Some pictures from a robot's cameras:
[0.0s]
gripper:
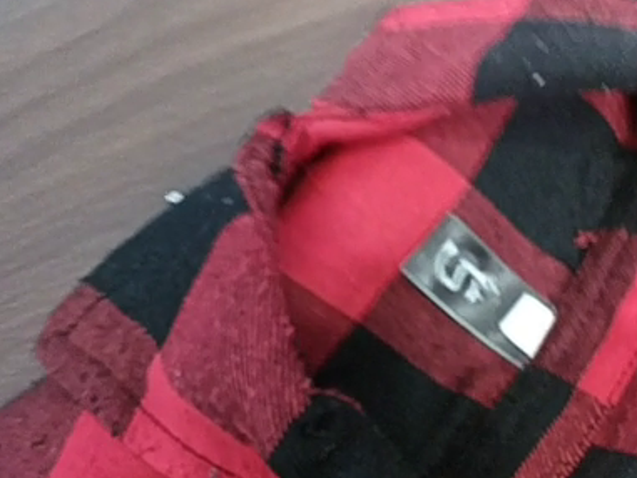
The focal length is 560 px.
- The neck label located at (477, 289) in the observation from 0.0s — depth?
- Roughly 12.2cm
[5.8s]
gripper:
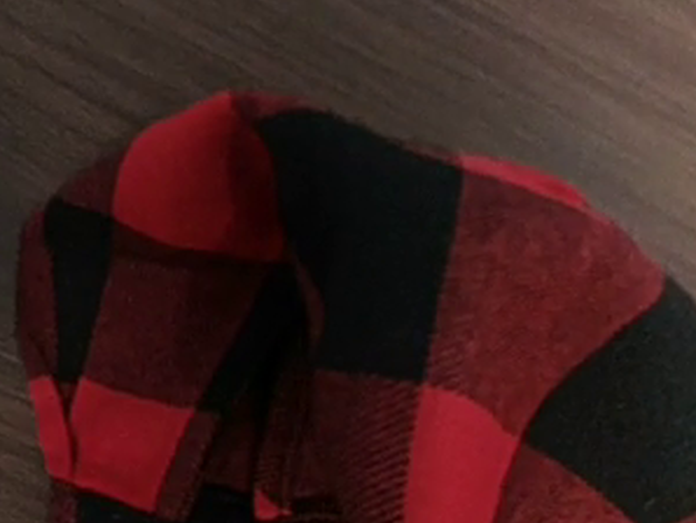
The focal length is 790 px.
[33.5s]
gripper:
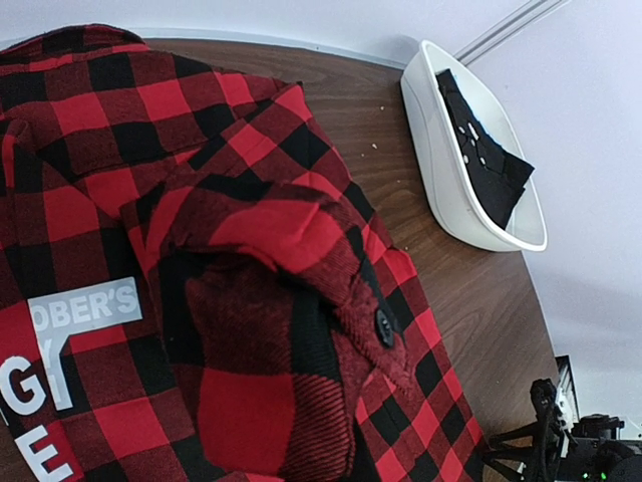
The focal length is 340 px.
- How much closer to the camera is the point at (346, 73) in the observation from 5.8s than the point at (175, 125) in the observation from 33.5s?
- 7.8cm
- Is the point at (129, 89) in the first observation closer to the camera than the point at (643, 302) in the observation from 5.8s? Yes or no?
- No
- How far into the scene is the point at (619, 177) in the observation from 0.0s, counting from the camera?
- Roughly 12.5cm
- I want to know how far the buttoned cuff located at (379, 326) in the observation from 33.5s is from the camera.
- Roughly 10.0cm
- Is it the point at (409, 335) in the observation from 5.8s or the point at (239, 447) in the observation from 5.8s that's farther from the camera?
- The point at (239, 447) in the observation from 5.8s
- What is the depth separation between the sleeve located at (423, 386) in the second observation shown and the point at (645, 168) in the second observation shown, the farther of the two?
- Roughly 8.1cm
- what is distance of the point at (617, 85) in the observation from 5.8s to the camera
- Roughly 18.1cm
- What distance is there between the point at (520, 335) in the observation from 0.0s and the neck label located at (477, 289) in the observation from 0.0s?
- Roughly 1.4cm
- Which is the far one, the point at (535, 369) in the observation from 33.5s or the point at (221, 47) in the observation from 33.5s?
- The point at (535, 369) in the observation from 33.5s
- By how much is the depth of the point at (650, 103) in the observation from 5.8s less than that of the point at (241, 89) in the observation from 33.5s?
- 11.8cm
